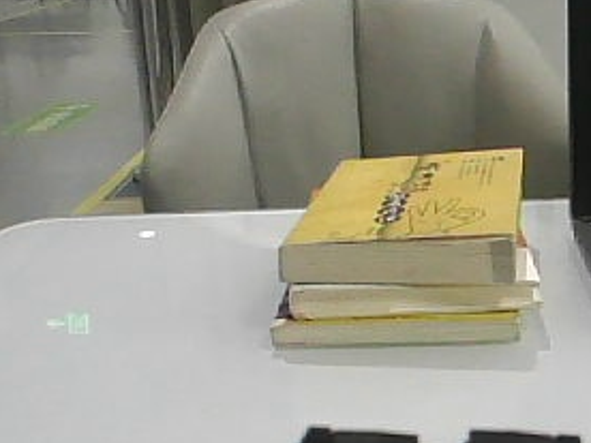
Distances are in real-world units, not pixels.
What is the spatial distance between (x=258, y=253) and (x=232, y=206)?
32.0cm

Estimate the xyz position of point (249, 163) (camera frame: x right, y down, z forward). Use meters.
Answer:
(-0.049, -0.062, 1.160)

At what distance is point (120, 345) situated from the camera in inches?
26.66

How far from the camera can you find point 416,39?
1.185 meters

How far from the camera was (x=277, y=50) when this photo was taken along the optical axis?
117.5 centimetres

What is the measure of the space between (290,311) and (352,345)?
0.043m

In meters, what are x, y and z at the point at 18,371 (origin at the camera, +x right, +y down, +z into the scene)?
(-0.163, 0.090, 0.656)

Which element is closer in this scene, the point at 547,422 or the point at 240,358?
the point at 547,422

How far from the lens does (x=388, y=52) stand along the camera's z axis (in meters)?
1.197

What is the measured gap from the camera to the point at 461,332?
24.79 inches

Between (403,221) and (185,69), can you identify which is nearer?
(403,221)

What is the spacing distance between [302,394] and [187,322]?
0.467 ft

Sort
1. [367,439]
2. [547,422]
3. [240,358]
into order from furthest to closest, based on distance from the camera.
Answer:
1. [240,358]
2. [547,422]
3. [367,439]

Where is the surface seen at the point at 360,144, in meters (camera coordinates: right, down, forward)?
(0.075, -0.089, 1.216)

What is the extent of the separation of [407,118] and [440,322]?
1.951ft

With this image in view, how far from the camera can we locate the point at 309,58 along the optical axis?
1.189 meters

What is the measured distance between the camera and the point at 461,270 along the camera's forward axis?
62.2 centimetres

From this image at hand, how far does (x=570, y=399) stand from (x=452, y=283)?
109 mm

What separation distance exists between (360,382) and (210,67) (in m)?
0.623

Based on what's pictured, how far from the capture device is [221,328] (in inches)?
27.12

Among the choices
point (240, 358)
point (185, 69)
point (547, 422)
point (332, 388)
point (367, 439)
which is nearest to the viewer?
point (367, 439)

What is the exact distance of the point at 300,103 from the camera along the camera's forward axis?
1.183 m

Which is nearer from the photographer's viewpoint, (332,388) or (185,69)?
(332,388)
